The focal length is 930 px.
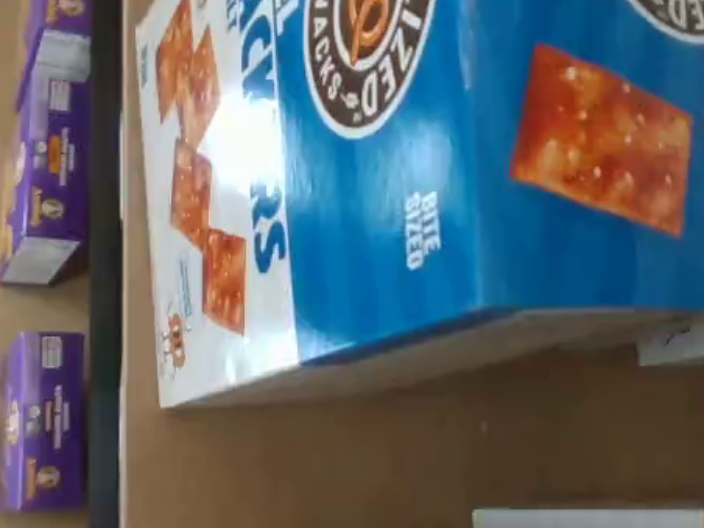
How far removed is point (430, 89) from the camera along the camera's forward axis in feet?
0.55

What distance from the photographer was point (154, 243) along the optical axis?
334 millimetres

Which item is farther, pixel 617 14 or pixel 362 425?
pixel 362 425

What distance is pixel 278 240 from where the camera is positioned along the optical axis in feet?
0.75

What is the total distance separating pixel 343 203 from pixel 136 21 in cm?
20.1

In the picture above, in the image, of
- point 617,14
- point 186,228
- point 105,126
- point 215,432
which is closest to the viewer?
point 617,14

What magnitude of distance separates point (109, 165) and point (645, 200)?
0.26m

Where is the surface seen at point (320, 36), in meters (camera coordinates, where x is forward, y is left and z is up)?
(0.211, 0.007, 0.050)

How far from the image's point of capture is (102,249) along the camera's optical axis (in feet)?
1.25

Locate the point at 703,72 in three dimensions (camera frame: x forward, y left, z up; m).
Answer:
(0.171, -0.064, 0.035)

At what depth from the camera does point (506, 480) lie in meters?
0.39

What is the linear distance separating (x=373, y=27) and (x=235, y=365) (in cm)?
10.7

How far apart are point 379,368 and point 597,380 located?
208 mm

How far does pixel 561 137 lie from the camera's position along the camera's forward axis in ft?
0.51

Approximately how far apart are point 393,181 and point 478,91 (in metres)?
0.03

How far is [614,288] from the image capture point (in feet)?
0.50

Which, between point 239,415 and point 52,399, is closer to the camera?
point 239,415

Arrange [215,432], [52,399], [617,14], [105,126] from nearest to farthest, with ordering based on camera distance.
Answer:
[617,14]
[215,432]
[105,126]
[52,399]

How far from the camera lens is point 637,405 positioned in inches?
16.72

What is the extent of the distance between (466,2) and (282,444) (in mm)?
225

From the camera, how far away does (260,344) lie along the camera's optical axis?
23.9 cm

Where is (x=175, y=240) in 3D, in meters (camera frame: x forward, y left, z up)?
(0.309, 0.057, 0.007)

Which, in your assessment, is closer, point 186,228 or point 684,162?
point 684,162
